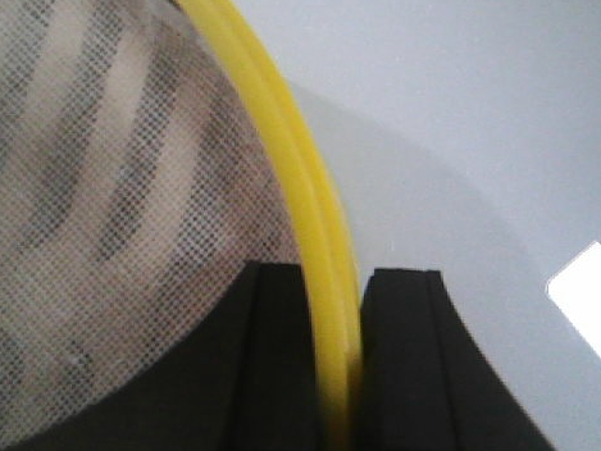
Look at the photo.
### What's the depth of point [504, 22] in this frame?
1: 327 mm
2: 146 mm
3: 218 mm
3

### What's the depth of point [481, 240] in this frame?
1: 150 mm
2: 104 mm
3: 217 mm
4: 314 mm
3

### What's the depth of point [249, 78] in this frame?
1: 406 mm
2: 253 mm
3: 98 mm
4: 158 mm
3

### What's the depth of point [415, 441] in this frame?
1: 147 mm
2: 73 mm
3: 103 mm
2

### What's the depth of point [19, 147] in this frame?
1: 27 mm
2: 85 mm
3: 48 mm
4: 153 mm
4

